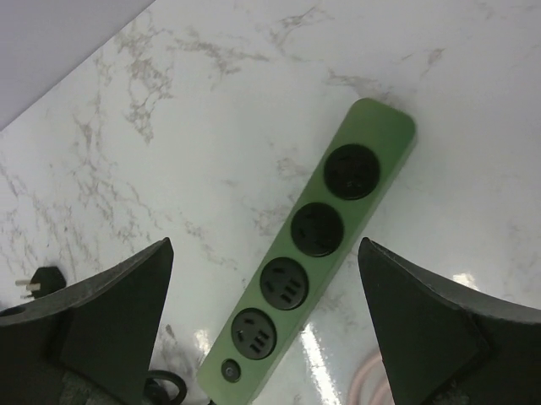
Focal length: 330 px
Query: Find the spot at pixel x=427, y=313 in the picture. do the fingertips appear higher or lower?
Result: higher
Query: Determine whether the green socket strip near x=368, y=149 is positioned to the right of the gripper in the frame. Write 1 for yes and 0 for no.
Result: 1
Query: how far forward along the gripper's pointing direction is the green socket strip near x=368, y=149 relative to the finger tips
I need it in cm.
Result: 8.2 cm
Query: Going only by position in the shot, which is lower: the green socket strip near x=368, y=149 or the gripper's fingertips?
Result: the gripper's fingertips
